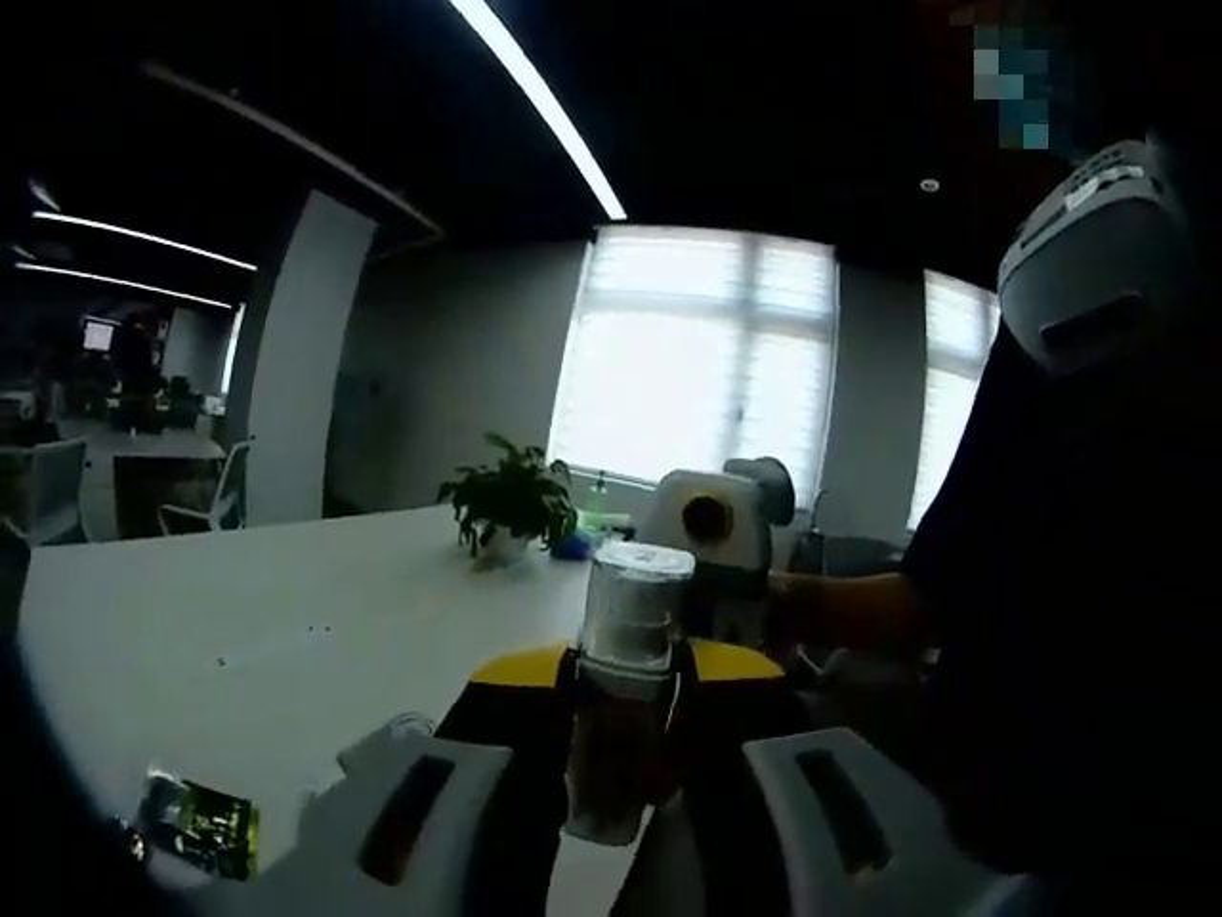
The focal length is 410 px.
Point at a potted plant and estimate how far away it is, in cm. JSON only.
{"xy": [510, 501], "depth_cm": 105.9}
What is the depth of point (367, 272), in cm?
341.9
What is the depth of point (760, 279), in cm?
239.0
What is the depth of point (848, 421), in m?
2.204
